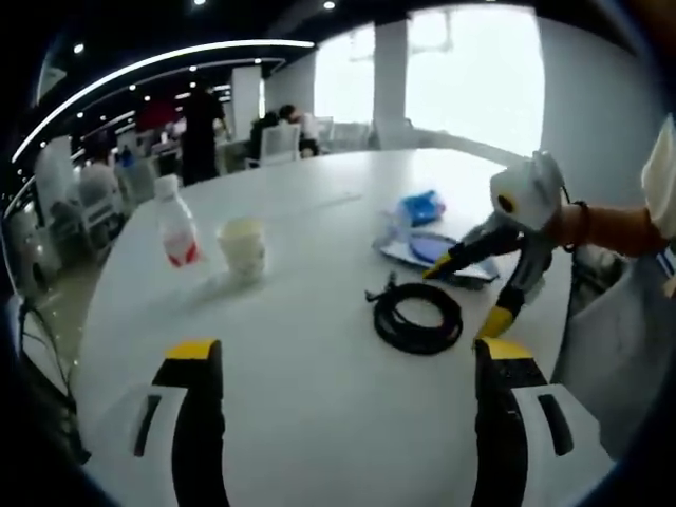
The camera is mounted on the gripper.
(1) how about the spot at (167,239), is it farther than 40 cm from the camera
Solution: no
